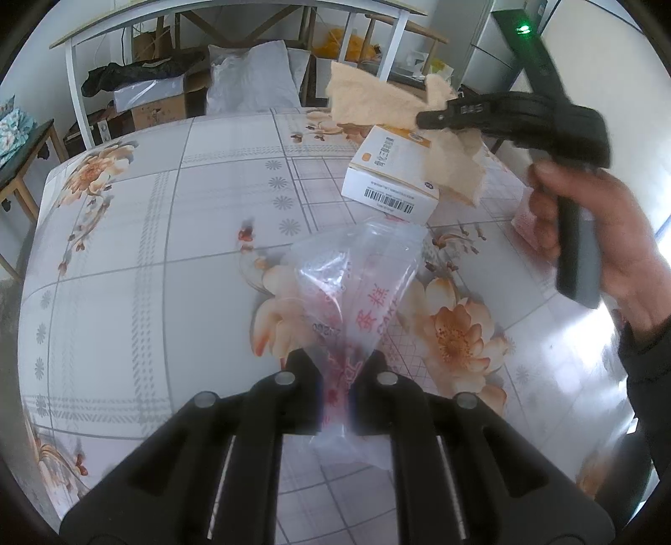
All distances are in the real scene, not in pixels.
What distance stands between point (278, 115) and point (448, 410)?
0.318 m

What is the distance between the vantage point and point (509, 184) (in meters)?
0.310

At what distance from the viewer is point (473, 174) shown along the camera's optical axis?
18.0cm

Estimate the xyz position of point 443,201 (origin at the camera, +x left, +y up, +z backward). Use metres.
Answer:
(-0.102, 0.064, -0.229)

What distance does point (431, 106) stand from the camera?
0.194m

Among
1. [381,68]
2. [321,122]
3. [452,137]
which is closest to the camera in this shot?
[452,137]

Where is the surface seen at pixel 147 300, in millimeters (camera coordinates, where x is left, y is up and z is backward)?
(109, -19, -118)

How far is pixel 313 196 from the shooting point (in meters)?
0.193

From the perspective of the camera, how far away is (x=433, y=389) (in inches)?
4.95

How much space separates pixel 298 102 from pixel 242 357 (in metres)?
1.401

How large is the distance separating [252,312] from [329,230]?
0.076 m

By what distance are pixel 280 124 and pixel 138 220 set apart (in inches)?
7.28

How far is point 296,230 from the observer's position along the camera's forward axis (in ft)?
0.558

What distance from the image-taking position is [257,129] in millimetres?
239

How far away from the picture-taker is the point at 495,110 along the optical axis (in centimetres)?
11.8

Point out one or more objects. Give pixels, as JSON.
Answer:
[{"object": "clear plastic bag", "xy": [357, 273]}]

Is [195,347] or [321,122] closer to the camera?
[195,347]

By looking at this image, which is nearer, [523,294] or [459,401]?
[459,401]
